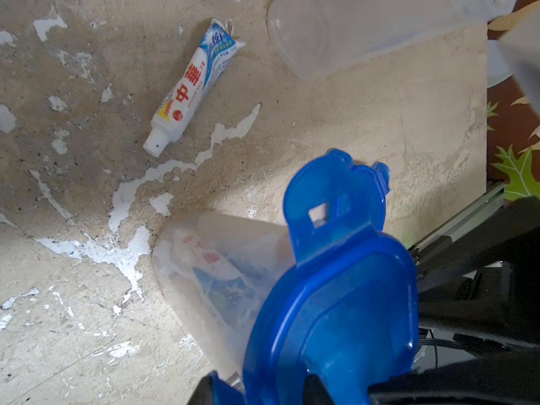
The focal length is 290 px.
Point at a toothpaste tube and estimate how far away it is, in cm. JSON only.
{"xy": [191, 86], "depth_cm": 18.3}
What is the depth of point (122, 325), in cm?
19.9
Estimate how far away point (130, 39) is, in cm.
17.8
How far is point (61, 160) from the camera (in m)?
0.168
